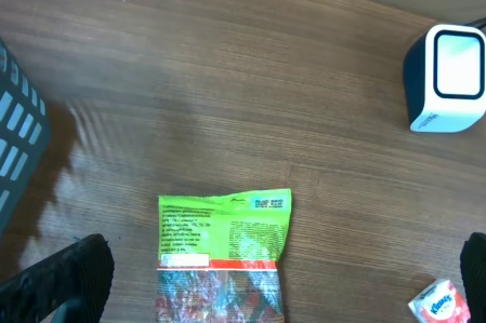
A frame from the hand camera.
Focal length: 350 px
Fingertips to the scanner at column 449, row 77: how far?
=> 40.1 cm
Along the approach vector, what's the offset from the TCP to the green snack bag at column 225, row 249?
=> 19.6 cm
Before grasping the green snack bag at column 225, row 249, should you move the gripper right?
=> no
